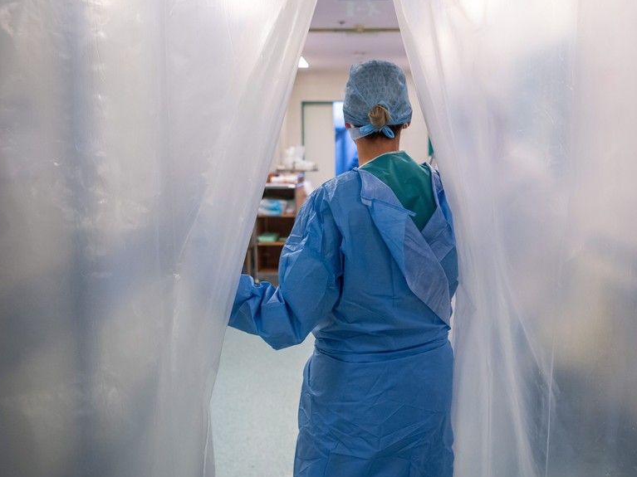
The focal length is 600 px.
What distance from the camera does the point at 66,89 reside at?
107 cm

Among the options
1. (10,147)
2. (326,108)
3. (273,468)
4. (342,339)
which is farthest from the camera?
(326,108)

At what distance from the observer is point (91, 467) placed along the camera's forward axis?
116 cm

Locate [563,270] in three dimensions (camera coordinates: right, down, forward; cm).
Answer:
(47, 6, 114)

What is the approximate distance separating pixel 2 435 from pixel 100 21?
2.64 feet

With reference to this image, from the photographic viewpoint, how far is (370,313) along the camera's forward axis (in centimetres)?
127

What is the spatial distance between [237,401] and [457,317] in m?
1.53

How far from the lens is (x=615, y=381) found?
3.82ft

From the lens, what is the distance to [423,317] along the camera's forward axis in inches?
51.4

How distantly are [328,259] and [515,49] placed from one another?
54cm

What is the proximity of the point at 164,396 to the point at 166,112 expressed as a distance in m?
0.54

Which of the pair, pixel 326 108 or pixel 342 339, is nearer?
pixel 342 339

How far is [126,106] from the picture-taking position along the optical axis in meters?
1.07

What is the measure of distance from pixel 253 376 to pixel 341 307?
1777mm

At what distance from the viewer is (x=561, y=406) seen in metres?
1.17

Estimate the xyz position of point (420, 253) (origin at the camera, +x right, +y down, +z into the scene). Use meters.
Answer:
(0.22, 0.03, 1.26)

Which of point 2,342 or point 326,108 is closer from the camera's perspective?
point 2,342

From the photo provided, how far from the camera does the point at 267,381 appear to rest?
2871 mm

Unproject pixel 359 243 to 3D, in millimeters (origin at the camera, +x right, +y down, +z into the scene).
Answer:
(85, 10, 1249)

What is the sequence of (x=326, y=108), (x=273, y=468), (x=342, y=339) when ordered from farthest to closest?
(x=326, y=108) → (x=273, y=468) → (x=342, y=339)

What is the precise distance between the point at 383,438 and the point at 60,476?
0.66 m

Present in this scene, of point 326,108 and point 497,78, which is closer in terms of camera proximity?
point 497,78

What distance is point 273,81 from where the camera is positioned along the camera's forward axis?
1145 millimetres
